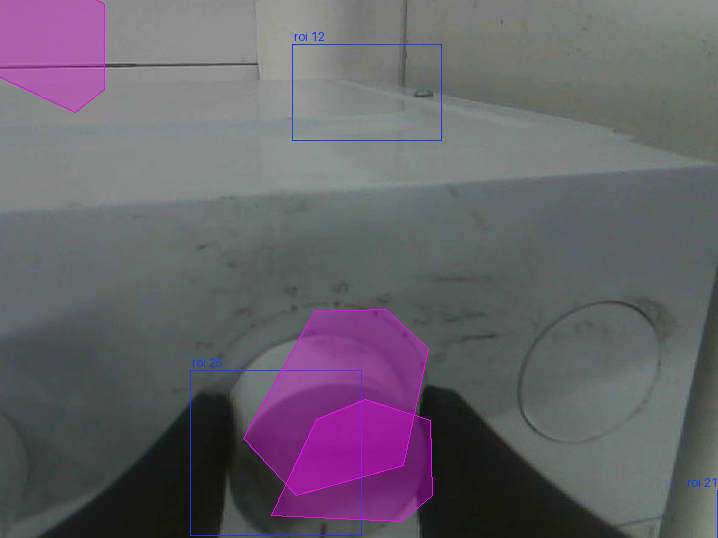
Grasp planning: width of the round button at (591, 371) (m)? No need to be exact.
0.03 meters.
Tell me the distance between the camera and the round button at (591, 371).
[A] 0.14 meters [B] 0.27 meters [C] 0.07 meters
A
